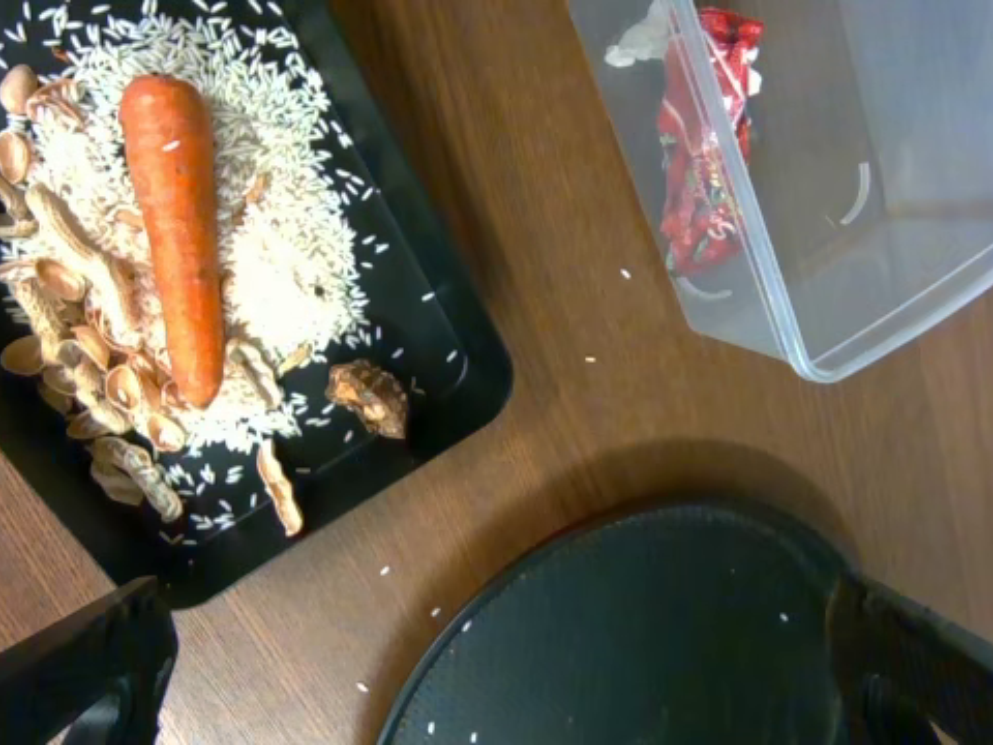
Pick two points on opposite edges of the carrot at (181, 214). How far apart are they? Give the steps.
Actual span: about 12.8 cm
Edges: (158, 76), (212, 400)
Apparent span = sqrt((212 - 158)^2 + (400 - 76)^2) = 328 px
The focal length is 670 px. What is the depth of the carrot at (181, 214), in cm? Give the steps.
Depth = focal length * actual span / apparent span = 670 * 12.8 / 328 = 26.1 cm
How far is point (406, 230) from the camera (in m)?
0.310
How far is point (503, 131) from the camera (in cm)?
32.6
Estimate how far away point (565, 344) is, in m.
0.358
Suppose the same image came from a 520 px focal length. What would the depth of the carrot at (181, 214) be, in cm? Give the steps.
Depth = focal length * actual span / apparent span = 520 * 12.8 / 328 = 20.3 cm
